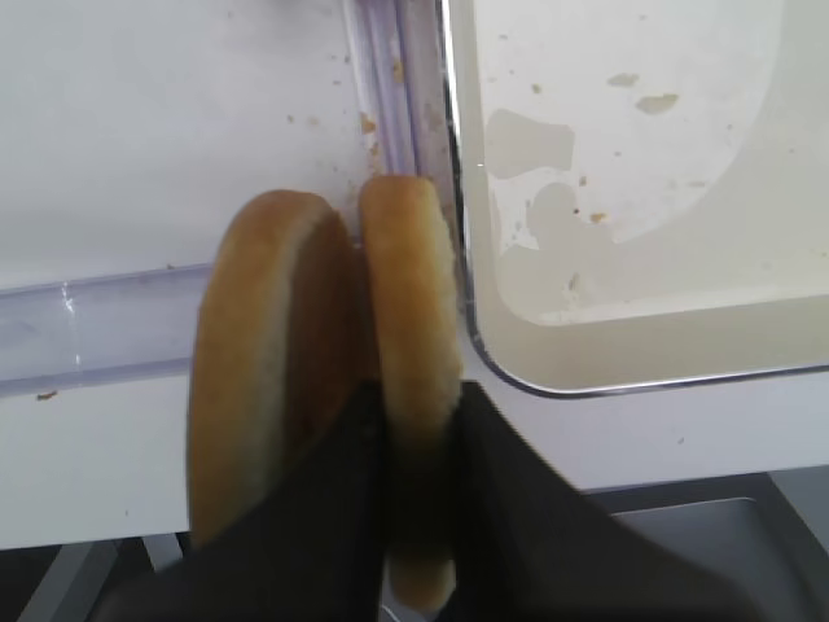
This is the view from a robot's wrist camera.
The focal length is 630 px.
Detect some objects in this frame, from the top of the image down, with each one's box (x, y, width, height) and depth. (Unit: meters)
beige plastic tray: [442, 0, 387, 395], 0.184 m
clear plastic tray: [0, 0, 452, 395], 0.174 m

